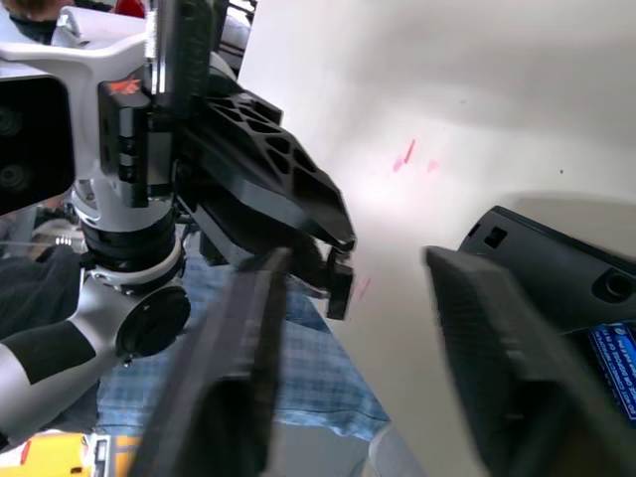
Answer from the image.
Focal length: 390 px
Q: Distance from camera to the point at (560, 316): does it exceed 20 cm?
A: No
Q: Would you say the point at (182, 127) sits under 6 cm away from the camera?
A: No
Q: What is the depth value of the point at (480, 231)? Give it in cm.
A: About 15.2 cm
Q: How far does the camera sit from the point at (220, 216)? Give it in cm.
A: About 12.6 cm
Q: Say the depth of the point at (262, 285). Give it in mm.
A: About 73 mm
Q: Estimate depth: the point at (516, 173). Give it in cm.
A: About 16.4 cm
